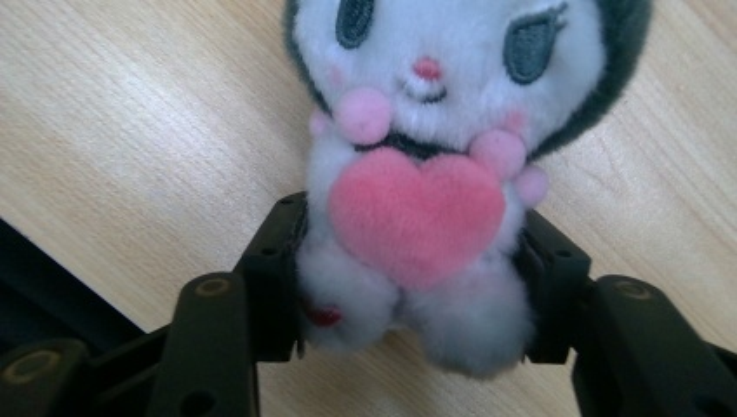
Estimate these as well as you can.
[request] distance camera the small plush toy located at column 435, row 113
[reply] 71 mm or so.
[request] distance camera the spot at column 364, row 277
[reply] 75 mm or so.
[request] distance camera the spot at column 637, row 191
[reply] 116 mm or so.
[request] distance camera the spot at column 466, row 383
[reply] 124 mm or so.
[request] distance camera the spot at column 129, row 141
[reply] 112 mm or so.
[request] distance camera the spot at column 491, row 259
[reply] 78 mm or so.
